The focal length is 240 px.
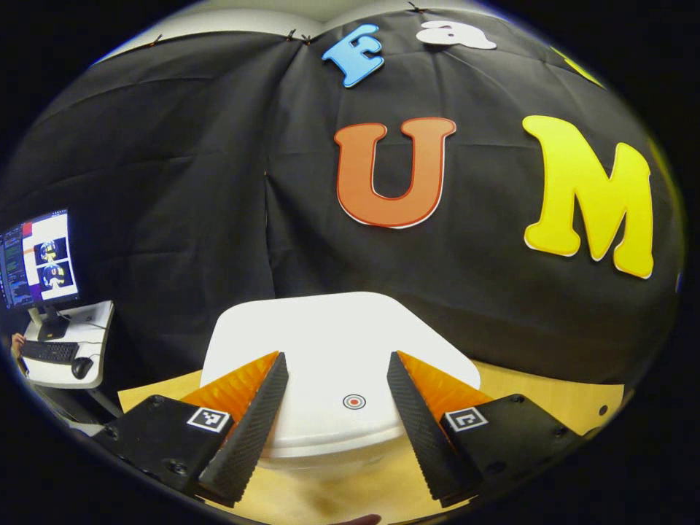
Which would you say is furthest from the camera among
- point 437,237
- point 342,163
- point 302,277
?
point 302,277

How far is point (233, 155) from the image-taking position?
25.07 inches

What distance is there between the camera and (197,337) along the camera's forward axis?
2.424 ft

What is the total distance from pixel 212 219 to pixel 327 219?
0.411 metres

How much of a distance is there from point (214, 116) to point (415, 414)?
0.934 meters

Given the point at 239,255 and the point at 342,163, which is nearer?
the point at 342,163

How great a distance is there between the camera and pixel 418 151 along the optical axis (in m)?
0.401

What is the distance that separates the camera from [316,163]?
57.0 centimetres

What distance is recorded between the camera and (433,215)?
408 millimetres

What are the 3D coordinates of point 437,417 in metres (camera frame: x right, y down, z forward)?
(0.039, 0.075, 0.074)

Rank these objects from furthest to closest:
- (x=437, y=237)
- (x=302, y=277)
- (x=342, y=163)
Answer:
1. (x=302, y=277)
2. (x=342, y=163)
3. (x=437, y=237)

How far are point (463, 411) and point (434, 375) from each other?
0.046 m

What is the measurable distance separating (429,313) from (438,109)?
486 millimetres

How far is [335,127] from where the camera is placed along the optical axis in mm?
498

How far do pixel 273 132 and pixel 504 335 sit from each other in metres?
0.906

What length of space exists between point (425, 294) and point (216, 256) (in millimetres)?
674

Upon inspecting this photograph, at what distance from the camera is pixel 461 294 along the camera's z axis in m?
0.418

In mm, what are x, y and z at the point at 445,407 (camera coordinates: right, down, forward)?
(45, 76, 82)

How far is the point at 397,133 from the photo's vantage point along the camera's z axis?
0.415 meters

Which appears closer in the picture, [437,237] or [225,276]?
[437,237]

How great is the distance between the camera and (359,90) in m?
0.420

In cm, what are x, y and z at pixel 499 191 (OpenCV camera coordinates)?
(27.2, -14.8, 34.5)

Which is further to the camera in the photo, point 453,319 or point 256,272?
point 256,272
